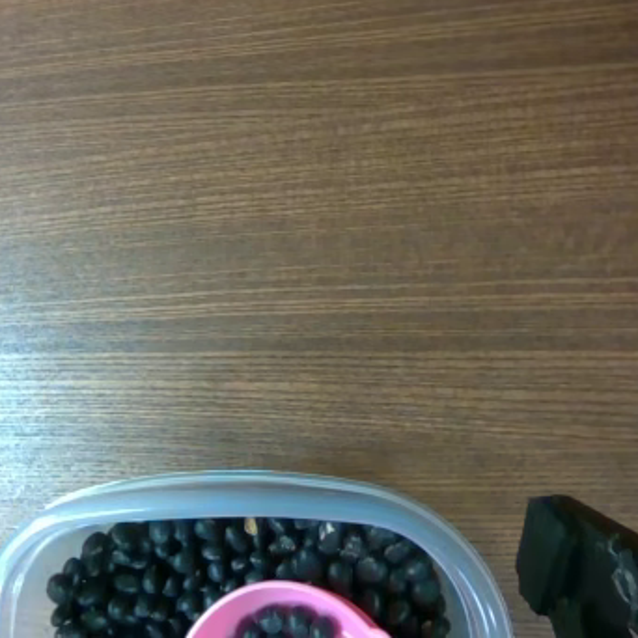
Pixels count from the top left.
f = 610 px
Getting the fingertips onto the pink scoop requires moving 13 mm right, 97 mm down and 67 mm forward.
